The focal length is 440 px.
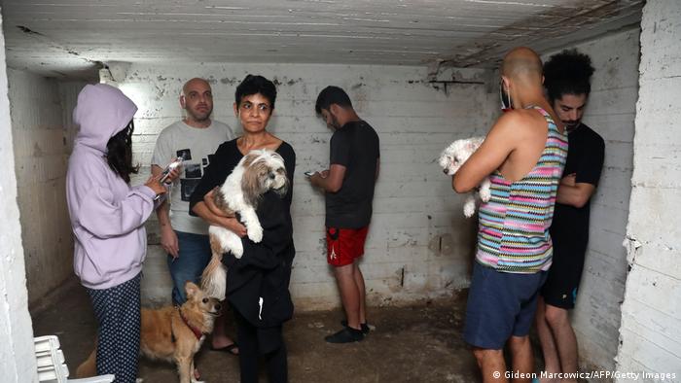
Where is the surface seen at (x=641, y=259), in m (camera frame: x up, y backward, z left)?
(-0.33, -2.16, -1.47)

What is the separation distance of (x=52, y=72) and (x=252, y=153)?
3.78 metres

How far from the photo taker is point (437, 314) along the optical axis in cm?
464

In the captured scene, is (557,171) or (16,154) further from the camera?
(16,154)

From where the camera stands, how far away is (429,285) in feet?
16.2

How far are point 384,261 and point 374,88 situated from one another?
72.3 inches

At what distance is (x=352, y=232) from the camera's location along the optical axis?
12.9ft

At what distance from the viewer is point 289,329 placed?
4285mm

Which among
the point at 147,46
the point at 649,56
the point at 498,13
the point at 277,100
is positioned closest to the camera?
the point at 649,56

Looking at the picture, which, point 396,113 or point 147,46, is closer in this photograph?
point 147,46

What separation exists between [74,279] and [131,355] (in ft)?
12.6

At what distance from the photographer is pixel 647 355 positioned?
2129mm

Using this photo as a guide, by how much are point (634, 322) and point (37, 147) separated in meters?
5.62

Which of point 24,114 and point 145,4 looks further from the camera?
point 24,114

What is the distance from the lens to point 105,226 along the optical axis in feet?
7.23

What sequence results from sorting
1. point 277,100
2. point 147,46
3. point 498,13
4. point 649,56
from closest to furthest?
point 649,56
point 498,13
point 147,46
point 277,100

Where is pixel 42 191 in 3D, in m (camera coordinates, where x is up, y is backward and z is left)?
(-0.01, -4.92, 3.33)

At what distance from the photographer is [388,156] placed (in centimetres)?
465

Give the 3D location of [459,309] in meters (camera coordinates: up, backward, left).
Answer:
(-1.28, -4.76, -1.29)

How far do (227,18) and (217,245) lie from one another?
4.50 ft

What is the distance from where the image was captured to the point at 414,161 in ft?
15.5

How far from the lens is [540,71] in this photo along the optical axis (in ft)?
7.34

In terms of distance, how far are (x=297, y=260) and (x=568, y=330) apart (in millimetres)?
2600
